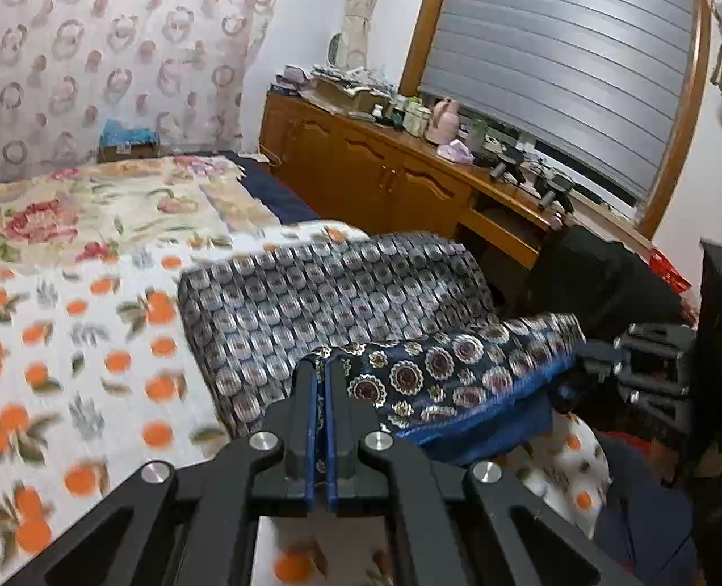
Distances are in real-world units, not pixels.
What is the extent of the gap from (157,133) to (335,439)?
6.716 ft

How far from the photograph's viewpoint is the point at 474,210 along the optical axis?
4.083ft

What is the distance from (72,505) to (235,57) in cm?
218.3

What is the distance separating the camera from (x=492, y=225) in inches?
47.16

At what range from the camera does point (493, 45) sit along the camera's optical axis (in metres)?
1.352

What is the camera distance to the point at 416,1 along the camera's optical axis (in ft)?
4.737

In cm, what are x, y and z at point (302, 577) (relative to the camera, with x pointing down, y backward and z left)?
(15.9, -14.5, 2.7)

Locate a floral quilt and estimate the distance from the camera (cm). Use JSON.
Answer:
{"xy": [85, 211], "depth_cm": 77.0}

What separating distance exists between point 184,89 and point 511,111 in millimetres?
1755

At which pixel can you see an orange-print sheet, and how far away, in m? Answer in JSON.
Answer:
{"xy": [58, 358], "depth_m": 0.185}

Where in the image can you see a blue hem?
[487, 426]

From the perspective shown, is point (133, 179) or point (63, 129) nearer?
point (133, 179)

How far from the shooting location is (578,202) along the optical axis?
1233mm

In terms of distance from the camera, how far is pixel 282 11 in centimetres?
158.7

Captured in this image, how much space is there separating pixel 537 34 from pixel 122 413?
1.935m

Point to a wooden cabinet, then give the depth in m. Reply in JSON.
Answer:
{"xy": [381, 176], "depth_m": 1.495}

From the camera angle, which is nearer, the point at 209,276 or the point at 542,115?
the point at 209,276

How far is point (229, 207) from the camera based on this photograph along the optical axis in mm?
1009

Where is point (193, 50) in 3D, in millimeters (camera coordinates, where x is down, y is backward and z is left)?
(-1350, -1419, 889)

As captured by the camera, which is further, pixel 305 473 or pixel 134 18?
pixel 134 18

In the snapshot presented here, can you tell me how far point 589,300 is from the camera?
0.629 meters
